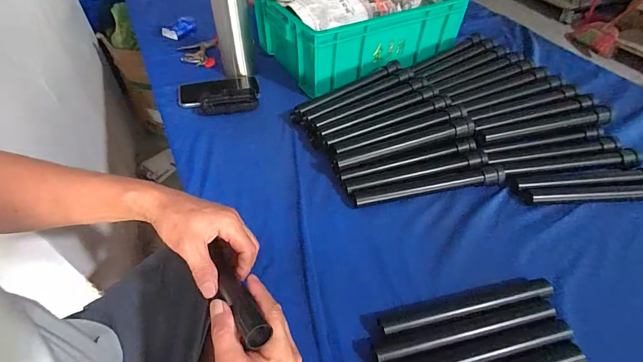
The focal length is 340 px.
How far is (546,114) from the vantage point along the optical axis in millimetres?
610

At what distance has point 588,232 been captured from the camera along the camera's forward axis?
1.623 feet

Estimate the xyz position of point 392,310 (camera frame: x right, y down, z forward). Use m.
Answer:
(0.085, 0.156, 0.412)

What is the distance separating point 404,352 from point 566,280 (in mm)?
252

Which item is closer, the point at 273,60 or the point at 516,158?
the point at 516,158

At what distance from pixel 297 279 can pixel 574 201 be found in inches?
17.31

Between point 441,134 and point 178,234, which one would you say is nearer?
point 178,234

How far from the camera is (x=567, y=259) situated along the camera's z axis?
47.0cm

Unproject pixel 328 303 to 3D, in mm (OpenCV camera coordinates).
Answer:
(8, 150, 419)

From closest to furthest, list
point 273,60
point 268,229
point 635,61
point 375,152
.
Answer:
point 268,229 < point 375,152 < point 273,60 < point 635,61

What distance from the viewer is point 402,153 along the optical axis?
0.564 metres

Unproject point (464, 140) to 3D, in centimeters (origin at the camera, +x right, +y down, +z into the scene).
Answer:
(24.7, -6.9, 59.0)

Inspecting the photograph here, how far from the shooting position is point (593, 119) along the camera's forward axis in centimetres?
59.6

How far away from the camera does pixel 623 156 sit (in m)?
0.571

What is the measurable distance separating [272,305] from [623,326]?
0.418m

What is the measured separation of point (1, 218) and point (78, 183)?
0.263ft

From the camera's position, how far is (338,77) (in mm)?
717

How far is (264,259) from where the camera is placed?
453 millimetres

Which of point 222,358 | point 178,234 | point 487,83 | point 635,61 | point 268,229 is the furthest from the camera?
point 635,61

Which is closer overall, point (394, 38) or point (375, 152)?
point (375, 152)

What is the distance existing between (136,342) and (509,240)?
539mm

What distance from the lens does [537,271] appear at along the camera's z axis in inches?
17.97

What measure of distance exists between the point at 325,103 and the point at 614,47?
2.353 metres
